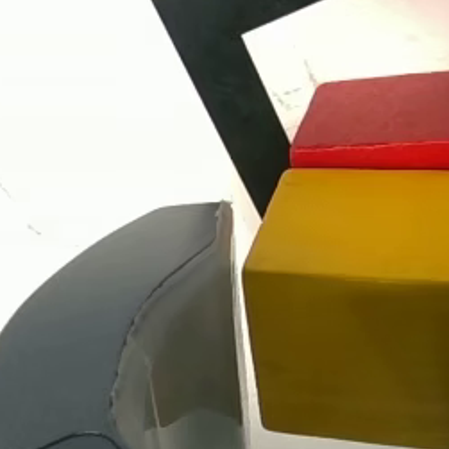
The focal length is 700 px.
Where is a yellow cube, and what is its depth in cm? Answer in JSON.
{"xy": [367, 269], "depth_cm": 11.5}
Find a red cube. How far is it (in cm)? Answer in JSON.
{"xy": [412, 120], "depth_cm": 14.9}
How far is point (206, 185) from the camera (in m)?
0.207
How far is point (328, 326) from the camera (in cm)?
11.9
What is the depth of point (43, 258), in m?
0.241
